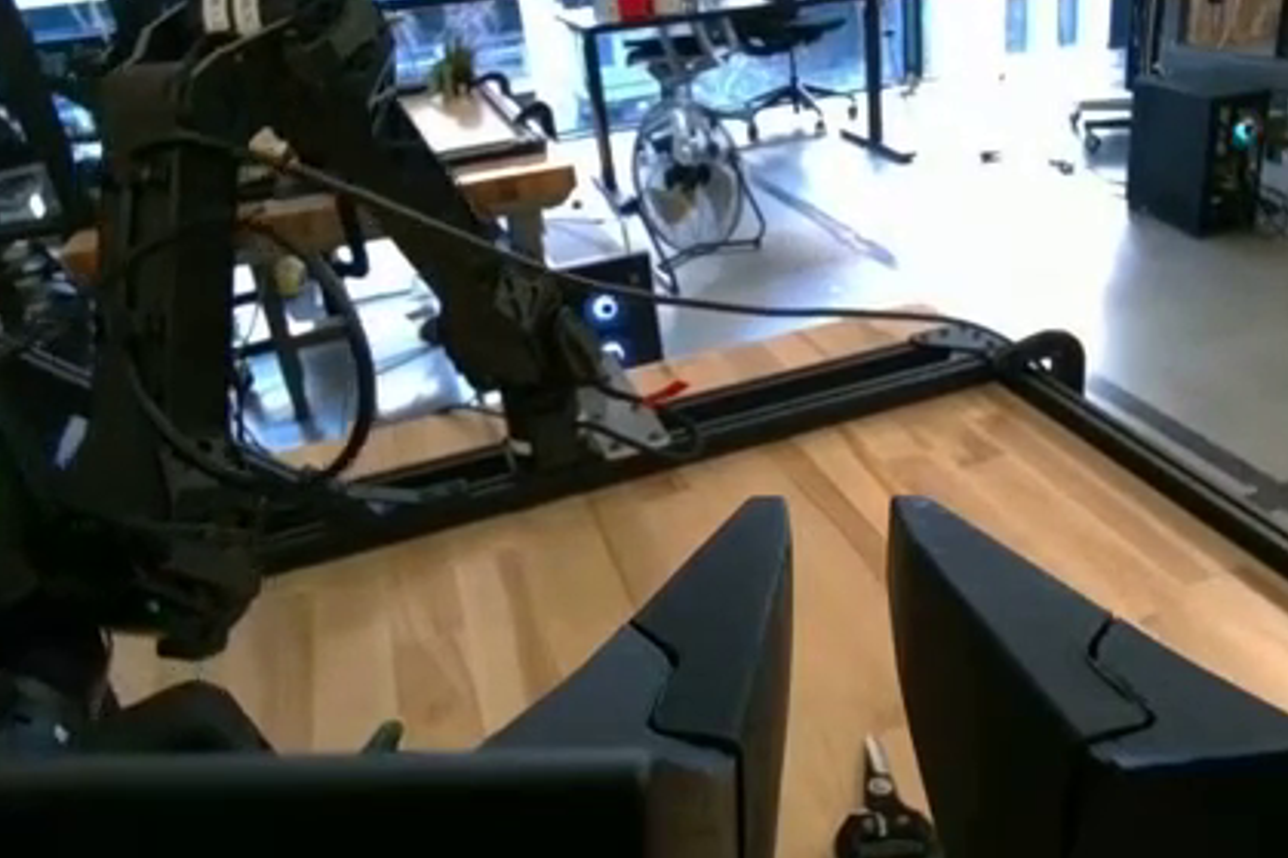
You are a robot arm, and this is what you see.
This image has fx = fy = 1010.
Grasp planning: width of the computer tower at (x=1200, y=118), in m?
0.413 meters
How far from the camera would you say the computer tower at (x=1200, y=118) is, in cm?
330.9 centimeters
